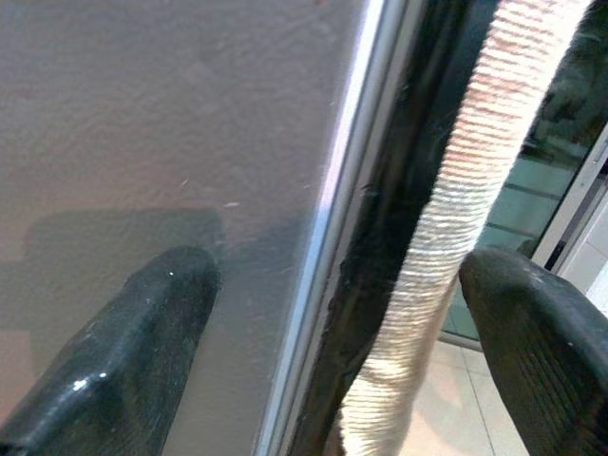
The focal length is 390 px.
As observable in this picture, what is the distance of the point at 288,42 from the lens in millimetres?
80

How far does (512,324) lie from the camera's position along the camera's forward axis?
0.248 ft

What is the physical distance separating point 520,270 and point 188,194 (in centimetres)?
7.7

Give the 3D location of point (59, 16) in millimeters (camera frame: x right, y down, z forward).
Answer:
(-50, -43, 79)

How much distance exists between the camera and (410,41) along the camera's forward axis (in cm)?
7.1

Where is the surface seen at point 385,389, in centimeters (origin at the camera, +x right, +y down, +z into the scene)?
(2.2, 4.5, 10.8)

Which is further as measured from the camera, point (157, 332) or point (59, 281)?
point (59, 281)

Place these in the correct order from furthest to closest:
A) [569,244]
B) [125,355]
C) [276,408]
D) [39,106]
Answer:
[569,244]
[276,408]
[39,106]
[125,355]

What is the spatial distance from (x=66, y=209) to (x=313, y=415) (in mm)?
95

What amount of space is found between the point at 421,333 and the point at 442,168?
0.168 ft

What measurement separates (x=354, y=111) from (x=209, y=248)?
0.050 m

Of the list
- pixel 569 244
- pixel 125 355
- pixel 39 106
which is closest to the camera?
pixel 125 355

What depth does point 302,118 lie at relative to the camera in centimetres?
8.7

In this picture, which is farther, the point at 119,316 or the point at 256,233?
the point at 256,233

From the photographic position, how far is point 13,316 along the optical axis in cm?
12.1

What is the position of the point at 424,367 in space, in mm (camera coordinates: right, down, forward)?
(37, 45, 123)

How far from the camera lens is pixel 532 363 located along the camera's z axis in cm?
6.9

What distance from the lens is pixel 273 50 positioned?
0.081 meters

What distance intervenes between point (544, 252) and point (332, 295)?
1.208 meters

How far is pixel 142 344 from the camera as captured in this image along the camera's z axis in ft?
0.211

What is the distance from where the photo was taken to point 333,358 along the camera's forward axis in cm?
11.1

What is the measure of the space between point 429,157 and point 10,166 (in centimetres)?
10.2
